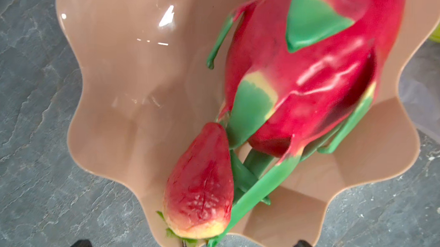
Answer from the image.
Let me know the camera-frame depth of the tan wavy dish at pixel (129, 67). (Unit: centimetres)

Depth: 17.9cm.

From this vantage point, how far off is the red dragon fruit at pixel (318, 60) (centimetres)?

About 10.0cm from the camera.

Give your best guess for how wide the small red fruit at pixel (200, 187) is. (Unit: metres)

Somewhere near 0.042m.

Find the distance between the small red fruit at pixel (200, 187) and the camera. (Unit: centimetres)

Estimated at 12.7cm.

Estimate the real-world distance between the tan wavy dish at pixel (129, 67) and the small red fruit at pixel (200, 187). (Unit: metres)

I'd say 0.114m.

